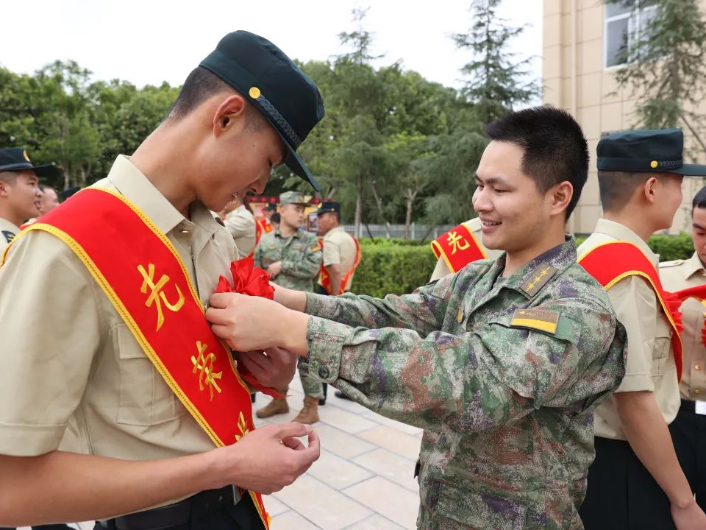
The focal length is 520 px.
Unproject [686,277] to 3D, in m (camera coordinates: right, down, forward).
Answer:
(1.72, 0.06, 2.68)

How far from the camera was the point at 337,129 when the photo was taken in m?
20.5

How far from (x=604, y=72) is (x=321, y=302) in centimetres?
1448

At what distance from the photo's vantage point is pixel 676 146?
2005 millimetres

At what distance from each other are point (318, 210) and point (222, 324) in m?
6.22

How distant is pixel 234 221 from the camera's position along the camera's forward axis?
5.46 m

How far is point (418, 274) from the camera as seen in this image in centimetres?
920

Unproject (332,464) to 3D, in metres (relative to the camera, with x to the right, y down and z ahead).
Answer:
(-0.15, 1.50, 3.90)

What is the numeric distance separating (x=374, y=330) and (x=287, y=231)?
173 inches

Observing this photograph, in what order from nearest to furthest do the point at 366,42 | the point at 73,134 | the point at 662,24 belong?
1. the point at 662,24
2. the point at 366,42
3. the point at 73,134

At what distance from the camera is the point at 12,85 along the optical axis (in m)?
23.9

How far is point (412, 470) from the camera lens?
12.7ft

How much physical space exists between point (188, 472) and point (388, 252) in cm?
849

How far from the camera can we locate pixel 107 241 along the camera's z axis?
1085mm

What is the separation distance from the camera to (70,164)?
23.3 meters

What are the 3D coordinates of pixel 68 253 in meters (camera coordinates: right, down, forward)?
(-0.55, -0.02, 1.01)

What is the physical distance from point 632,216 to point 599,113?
13329mm

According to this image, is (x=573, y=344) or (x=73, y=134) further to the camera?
(x=73, y=134)

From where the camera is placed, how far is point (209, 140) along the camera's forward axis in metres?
1.24

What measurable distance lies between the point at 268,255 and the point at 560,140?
4223 mm

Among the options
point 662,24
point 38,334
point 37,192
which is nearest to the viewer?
point 38,334

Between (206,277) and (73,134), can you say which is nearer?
(206,277)
